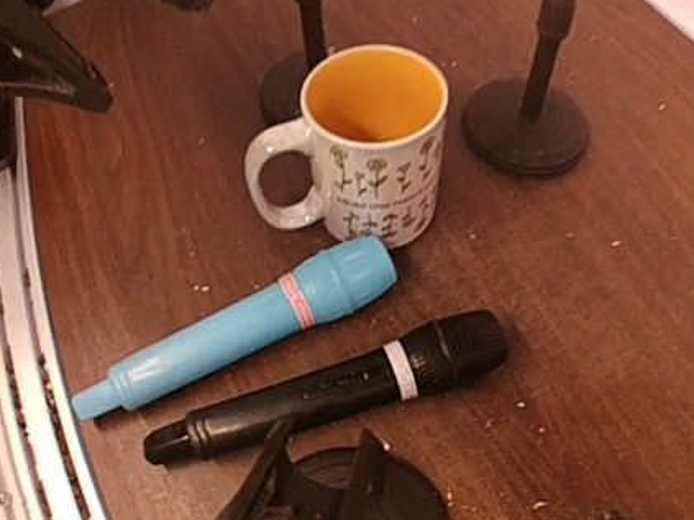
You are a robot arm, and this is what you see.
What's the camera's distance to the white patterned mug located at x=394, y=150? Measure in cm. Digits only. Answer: 30.2
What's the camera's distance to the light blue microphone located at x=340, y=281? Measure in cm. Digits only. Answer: 34.1
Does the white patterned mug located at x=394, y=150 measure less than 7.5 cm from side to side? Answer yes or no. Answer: No
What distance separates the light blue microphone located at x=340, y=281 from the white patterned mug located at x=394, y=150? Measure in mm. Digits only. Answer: 92
